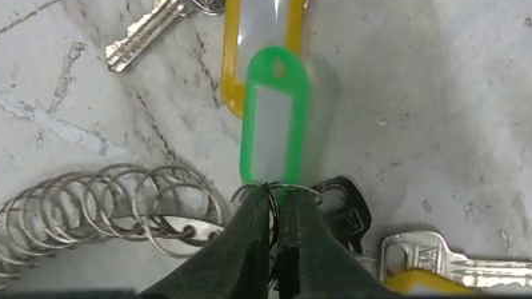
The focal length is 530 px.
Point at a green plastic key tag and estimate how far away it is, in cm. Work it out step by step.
Pixel: (276, 87)
Endpoints: (269, 180), (281, 47)
Span in pixels = sqrt((281 - 269)**2 + (180 - 47)**2) = 134 px
Physical span ~ 3.8 cm
Depth = focal length * physical span / span in pixels = 530 * 3.8 / 134 = 15.0 cm
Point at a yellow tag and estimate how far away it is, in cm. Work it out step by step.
Pixel: (264, 10)
Endpoints: (224, 32), (300, 37)
Span in pixels = sqrt((300 - 224)**2 + (37 - 32)**2) = 76 px
Physical span ~ 2.2 cm
Depth = focal length * physical span / span in pixels = 530 * 2.2 / 76 = 15.3 cm
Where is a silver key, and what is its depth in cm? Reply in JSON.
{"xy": [412, 250], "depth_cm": 15.6}
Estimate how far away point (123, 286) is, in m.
0.174
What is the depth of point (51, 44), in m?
0.167
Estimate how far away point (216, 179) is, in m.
0.163
